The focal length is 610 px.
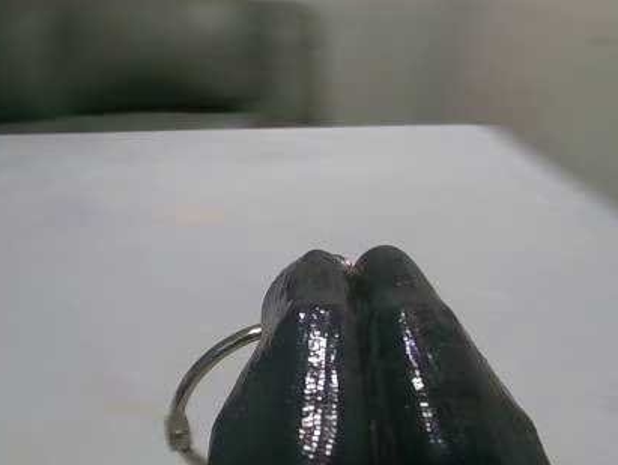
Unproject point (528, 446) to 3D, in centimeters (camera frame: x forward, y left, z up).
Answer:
(6.3, -2.3, -2.2)

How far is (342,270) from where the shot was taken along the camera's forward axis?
0.311 ft

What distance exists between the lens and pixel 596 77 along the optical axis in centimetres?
95.6

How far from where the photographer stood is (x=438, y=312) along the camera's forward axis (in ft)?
0.25

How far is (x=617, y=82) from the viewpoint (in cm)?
90.7

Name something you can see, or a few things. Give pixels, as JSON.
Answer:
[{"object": "metal key ring", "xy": [203, 384]}]

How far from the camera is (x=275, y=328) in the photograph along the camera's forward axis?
2.91 inches

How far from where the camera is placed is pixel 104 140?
89.9cm

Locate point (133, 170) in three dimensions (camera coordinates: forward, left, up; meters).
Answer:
(0.802, 0.232, 0.080)

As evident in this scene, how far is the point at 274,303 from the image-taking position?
0.286ft

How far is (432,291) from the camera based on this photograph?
83 mm
